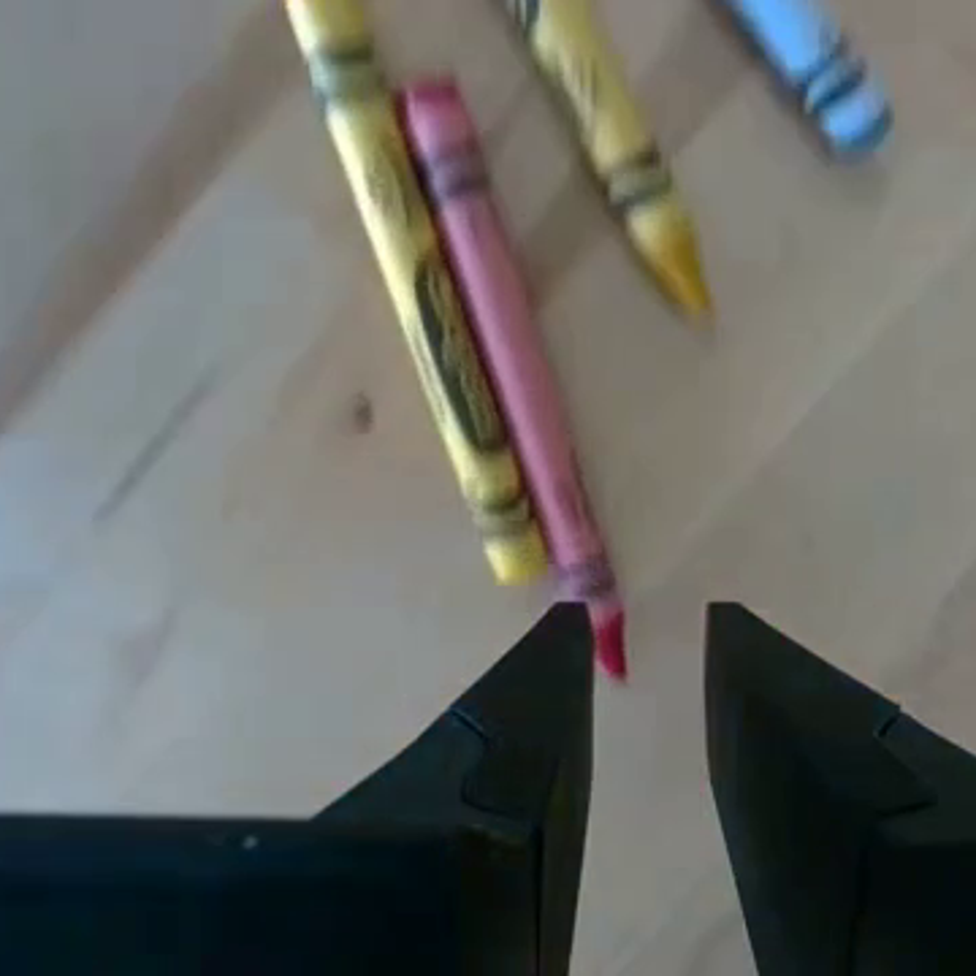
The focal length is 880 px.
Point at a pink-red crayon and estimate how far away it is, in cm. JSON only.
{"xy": [435, 109], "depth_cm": 10.9}
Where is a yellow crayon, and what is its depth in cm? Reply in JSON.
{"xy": [397, 220], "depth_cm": 11.2}
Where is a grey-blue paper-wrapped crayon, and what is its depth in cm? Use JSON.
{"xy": [825, 96], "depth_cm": 12.0}
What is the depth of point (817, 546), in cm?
15.0
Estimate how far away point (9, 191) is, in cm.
10.7
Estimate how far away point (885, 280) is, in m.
0.137
